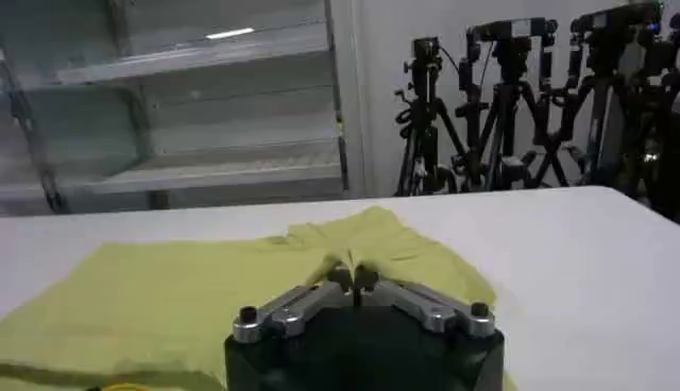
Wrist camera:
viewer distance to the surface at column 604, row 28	98.5 cm
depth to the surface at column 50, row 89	111.1 cm
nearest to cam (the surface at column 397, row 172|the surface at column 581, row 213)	the surface at column 581, row 213
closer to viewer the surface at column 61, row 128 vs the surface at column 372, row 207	the surface at column 372, row 207
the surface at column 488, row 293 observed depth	32.8 cm
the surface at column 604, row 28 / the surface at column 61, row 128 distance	168.5 cm
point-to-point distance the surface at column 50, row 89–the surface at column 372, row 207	119.5 cm
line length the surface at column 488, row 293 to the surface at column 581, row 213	24.2 cm
